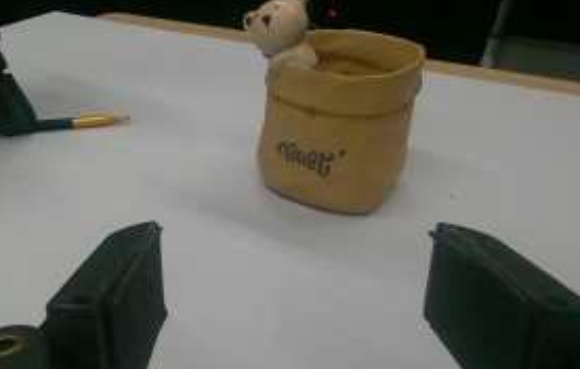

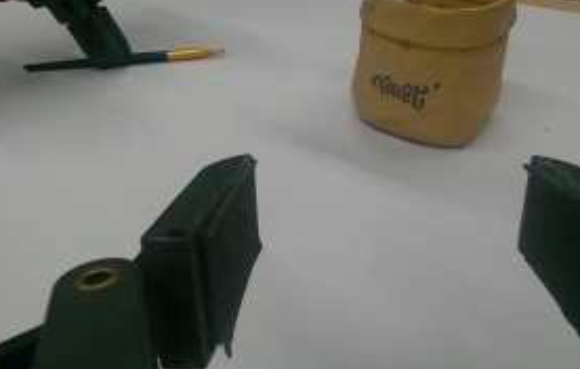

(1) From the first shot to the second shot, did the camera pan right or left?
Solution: Left.
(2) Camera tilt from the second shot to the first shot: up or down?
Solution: Up.
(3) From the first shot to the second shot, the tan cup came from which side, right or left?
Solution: Left.
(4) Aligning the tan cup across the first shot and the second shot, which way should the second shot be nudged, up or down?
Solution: Down.
